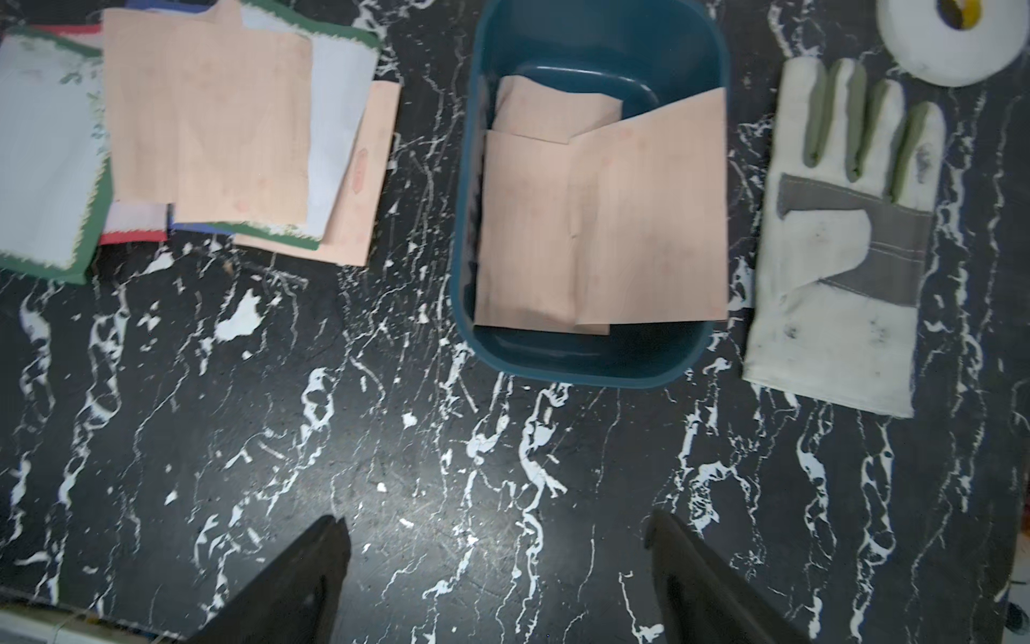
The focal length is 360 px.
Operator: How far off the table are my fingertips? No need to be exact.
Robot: roughly 7 inches
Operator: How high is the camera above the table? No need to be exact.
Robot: roughly 11 inches
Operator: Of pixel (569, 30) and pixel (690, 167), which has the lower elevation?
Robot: pixel (569, 30)
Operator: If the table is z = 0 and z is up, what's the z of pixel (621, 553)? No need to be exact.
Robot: roughly 0 inches
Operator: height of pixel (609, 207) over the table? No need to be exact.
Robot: roughly 1 inch
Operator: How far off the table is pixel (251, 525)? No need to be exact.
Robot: roughly 0 inches
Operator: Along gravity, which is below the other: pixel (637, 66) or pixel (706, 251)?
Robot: pixel (637, 66)
